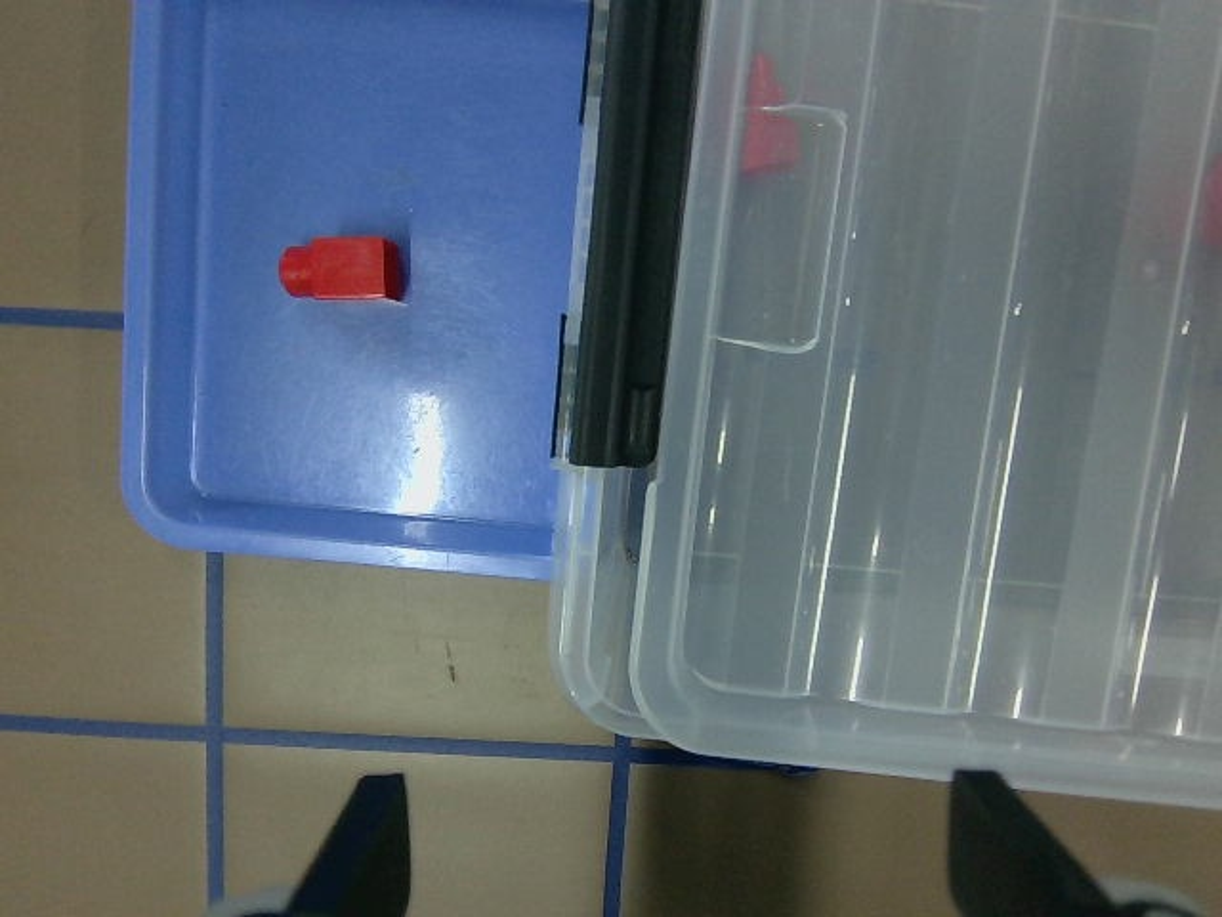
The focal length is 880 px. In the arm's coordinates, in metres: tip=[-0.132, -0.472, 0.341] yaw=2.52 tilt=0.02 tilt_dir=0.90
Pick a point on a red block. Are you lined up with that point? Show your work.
Red block: at (354, 266)
Where the gripper would land: (650, 560)
Gap right in the image ≈ -0.147 m
Gap up in the image ≈ 0.122 m
Image right, in the arm's axes = (cos(yaw), sin(yaw)) = (cos(2.52), sin(2.52)) = (-0.813, 0.582)
Image up, in the arm's axes = (-sin(yaw), cos(yaw)) = (-0.582, -0.813)
Move = gap right × image right + gap up × image up = -0.147 × (-0.813, 0.582) + 0.122 × (-0.582, -0.813) = (0.049, -0.185) m
Goal = tip + move = (-0.132, -0.472) + (0.049, -0.185) = (-0.083, -0.657) m
Distance to move = √(0.049² + (-0.185)²) = 0.191 m
Lined up (within 0.02 m)? 0.191 ≥ 0.02, so no
